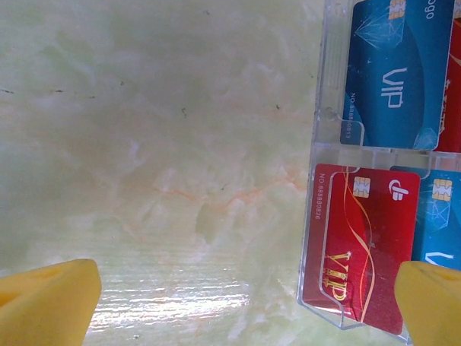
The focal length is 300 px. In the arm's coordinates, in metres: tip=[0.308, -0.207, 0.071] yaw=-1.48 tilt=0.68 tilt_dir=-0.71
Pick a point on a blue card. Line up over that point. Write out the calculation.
Blue card: at (401, 26)
Where the gripper would land: (187, 217)
Error right in the image ~ 0.104 m
Error up in the image ~ 0.100 m
Image right, in the arm's axes = (cos(yaw), sin(yaw)) = (cos(-1.48), sin(-1.48)) = (0.091, -0.996)
Image up, in the arm's axes = (-sin(yaw), cos(yaw)) = (0.996, 0.091)
Move = error right * image right + error up * image up = 0.104 * (0.091, -0.996) + 0.100 * (0.996, 0.091) = (0.109, -0.094) m
Goal = tip + move = (0.308, -0.207) + (0.109, -0.094) = (0.417, -0.301) m
Distance to move = sqrt(0.109**2 + (-0.094)**2) = 0.144 m
Already lined up (within 0.02 m)? 0.144 >= 0.02, so no
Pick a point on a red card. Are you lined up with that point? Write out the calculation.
Red card: at (373, 201)
Where the gripper would land: (187, 217)
Error right in the image ~ 0.092 m
Error up in the image ~ 0.007 m
Image right, in the arm's axes = (cos(yaw), sin(yaw)) = (cos(-1.48), sin(-1.48)) = (0.091, -0.996)
Image up, in the arm's axes = (-sin(yaw), cos(yaw)) = (0.996, 0.091)
Move = error right * image right + error up * image up = 0.092 * (0.091, -0.996) + 0.007 * (0.996, 0.091) = (0.015, -0.091) m
Goal = tip + move = (0.308, -0.207) + (0.015, -0.091) = (0.323, -0.298) m
Distance to move = sqrt(0.015**2 + (-0.091)**2) = 0.092 m
Lined up (within 0.02 m)? 0.092 >= 0.02, so no
